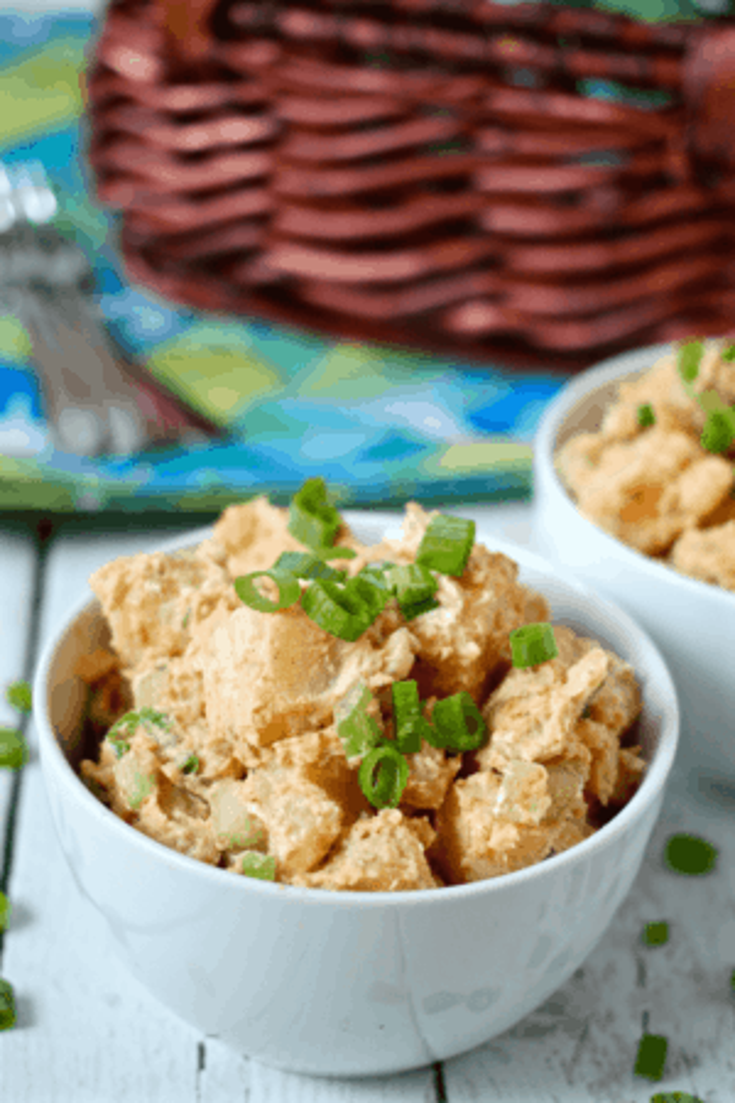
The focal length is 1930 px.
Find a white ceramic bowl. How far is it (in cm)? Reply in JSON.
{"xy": [354, 942], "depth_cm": 34.2}
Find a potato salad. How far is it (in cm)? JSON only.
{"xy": [354, 704], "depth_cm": 36.4}
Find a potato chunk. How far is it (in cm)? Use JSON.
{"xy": [290, 675], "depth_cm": 36.4}
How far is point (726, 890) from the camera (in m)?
0.44
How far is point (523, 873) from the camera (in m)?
0.35
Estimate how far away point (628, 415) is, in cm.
46.8
